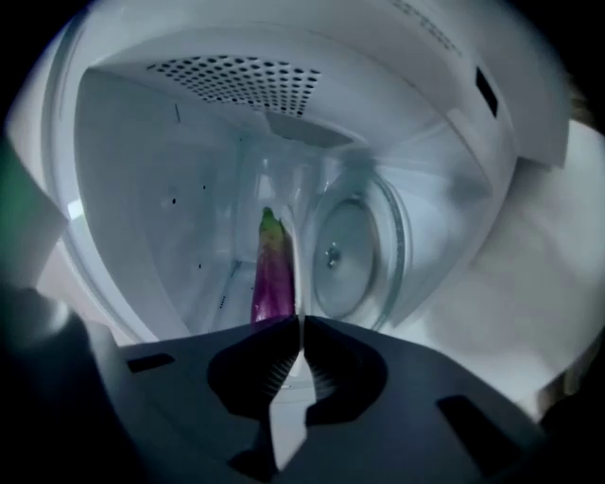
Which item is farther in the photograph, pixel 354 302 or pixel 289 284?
pixel 354 302

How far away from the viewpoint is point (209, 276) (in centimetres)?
22.5

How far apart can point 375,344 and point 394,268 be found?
7.1cm

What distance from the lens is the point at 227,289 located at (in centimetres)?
26.1

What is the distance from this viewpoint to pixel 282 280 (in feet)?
0.411

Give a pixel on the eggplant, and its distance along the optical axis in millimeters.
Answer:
(271, 275), 126 millimeters

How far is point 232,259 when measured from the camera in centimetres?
30.3

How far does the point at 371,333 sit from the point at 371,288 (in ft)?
0.200

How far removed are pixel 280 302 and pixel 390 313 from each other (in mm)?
99

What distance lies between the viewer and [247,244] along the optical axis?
306 millimetres

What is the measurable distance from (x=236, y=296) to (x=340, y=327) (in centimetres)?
23.9

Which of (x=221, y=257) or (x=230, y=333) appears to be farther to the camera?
(x=221, y=257)

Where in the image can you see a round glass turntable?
(354,250)

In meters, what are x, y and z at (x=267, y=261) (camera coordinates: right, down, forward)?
(-0.034, 0.018, 0.132)

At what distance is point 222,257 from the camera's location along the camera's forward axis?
0.274 m

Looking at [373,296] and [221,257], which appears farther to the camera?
[221,257]

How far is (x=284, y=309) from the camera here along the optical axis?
4.53 inches

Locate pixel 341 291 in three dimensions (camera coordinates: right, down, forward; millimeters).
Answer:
(49, 64, 174)

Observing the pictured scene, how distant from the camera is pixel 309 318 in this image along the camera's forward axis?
10.1cm
